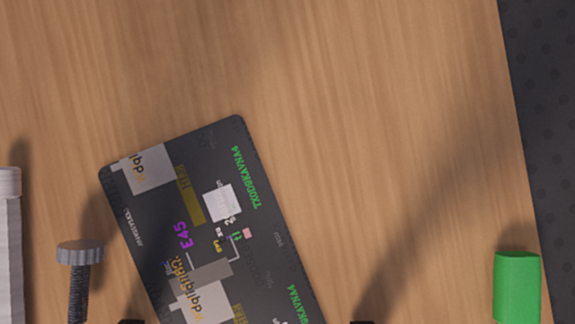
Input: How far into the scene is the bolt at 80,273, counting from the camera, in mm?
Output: 121 mm.
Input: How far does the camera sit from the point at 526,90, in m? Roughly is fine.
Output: 0.13 m.
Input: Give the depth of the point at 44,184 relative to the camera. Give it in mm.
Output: 129 mm.
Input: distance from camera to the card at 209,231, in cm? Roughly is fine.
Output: 13 cm.
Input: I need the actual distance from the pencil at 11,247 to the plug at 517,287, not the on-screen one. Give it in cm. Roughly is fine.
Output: 17 cm.
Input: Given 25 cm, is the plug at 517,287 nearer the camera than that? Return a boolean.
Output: True
